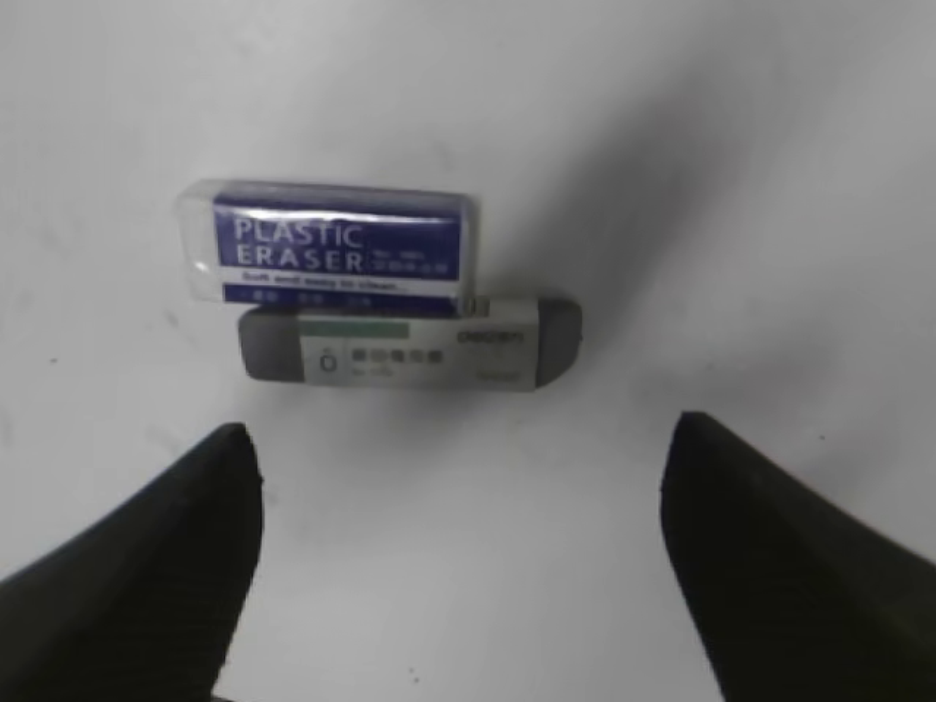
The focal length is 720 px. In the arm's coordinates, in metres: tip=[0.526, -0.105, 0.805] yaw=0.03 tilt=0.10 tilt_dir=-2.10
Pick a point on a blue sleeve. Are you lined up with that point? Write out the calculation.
Blue sleeve: at (334, 247)
Spot straight below the gripper: (468, 393)
Offset right in the picture ~ -0.023 m
Offset up in the picture ~ 0.031 m
Picture right, in the arm's axes = (cos(yaw), sin(yaw)) = (cos(0.03), sin(0.03)) = (1.000, 0.030)
Picture up, in the arm's axes = (-sin(yaw), cos(yaw)) = (-0.030, 1.000)
Move = offset right * picture right + offset up * picture up = -0.023 * (1.000, 0.030) + 0.031 * (-0.030, 1.000) = (-0.024, 0.030) m
New position = tip + move = (0.526, -0.105) + (-0.024, 0.030) = (0.502, -0.075) m
Length of the move = sqrt((-0.024)**2 + 0.030**2) = 0.038 m
Lined up (within 0.02 m)? 0.038 >= 0.02, so no
